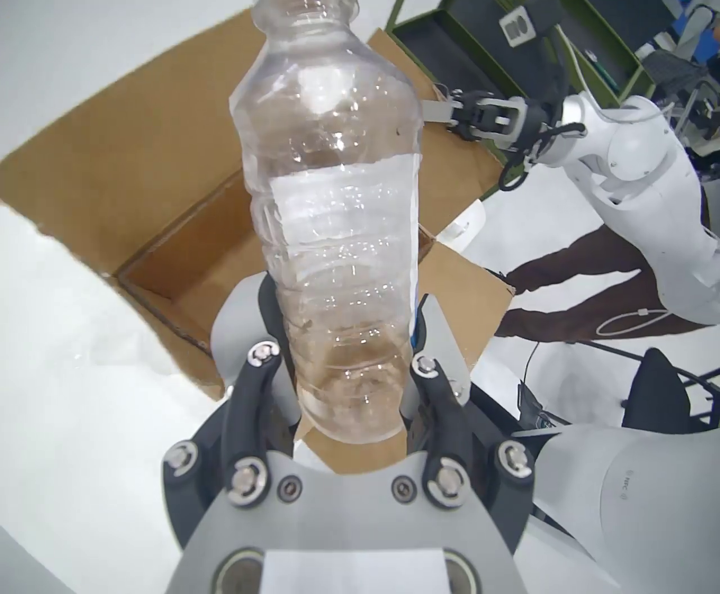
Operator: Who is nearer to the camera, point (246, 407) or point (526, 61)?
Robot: point (246, 407)
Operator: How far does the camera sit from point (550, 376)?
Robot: 1364 mm
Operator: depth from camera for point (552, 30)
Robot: 230 mm
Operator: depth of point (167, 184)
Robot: 254 mm
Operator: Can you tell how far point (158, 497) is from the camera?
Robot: 362 mm
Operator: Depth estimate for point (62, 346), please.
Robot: 360 mm
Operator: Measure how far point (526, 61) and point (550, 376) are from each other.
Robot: 1411 mm
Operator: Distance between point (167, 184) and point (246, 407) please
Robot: 273 mm
